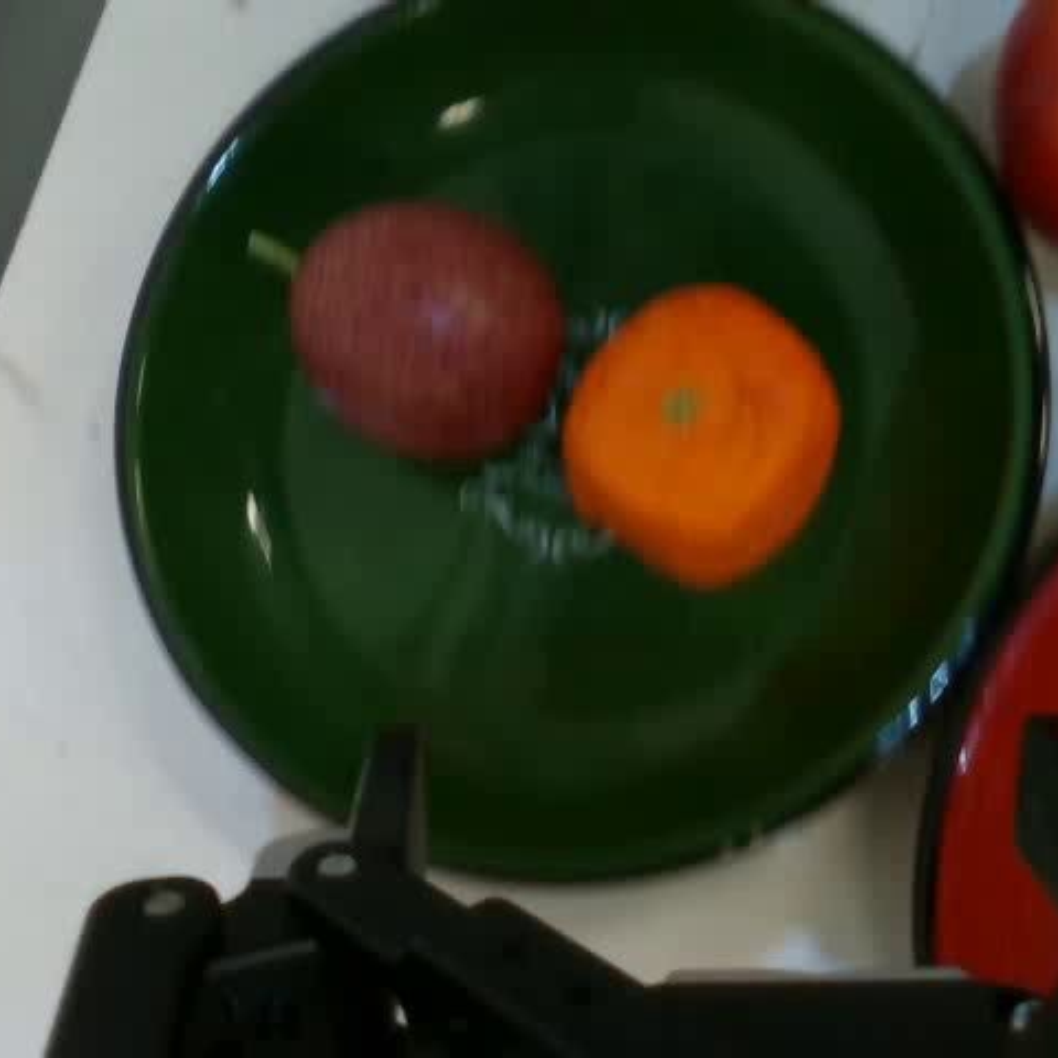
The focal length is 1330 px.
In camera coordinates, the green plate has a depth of 323 millimeters.
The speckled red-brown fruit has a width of 65 millimeters.
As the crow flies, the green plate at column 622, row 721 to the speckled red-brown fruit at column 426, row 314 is 109 millimeters.
